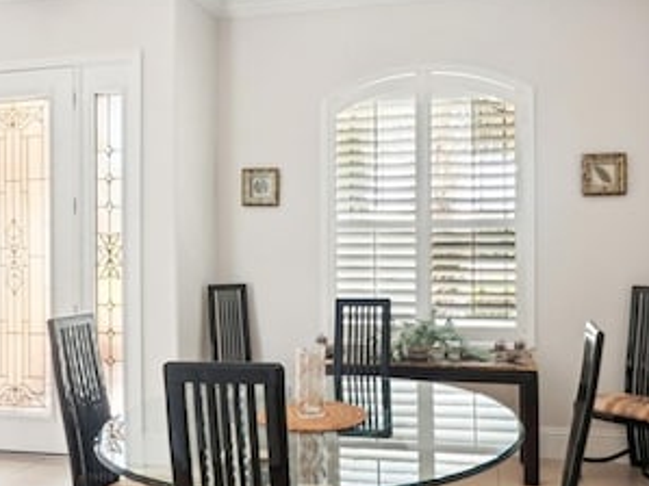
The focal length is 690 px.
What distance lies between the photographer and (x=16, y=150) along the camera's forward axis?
4.64 metres

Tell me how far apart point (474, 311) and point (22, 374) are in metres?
3.00

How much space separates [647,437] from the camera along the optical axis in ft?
13.0

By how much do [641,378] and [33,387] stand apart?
12.6 feet

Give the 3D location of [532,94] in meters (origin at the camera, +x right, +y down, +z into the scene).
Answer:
(1.33, -0.94, 4.43)

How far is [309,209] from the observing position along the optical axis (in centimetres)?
475

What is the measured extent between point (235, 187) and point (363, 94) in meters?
1.09

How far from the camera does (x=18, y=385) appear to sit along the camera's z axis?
15.1 ft

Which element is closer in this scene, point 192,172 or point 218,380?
point 218,380

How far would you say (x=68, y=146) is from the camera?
451cm

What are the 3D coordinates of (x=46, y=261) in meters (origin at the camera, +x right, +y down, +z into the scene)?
(-1.80, 0.13, 4.54)

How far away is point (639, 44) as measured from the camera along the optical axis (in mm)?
4307

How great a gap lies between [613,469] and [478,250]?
1.57 meters

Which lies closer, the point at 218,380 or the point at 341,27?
the point at 218,380

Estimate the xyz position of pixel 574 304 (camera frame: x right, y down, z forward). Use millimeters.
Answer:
(1582, 394, 4331)

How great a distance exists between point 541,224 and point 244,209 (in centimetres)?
200

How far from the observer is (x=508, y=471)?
4069 mm

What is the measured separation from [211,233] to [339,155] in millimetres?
1033

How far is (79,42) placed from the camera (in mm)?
4508

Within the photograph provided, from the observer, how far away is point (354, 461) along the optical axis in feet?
6.33
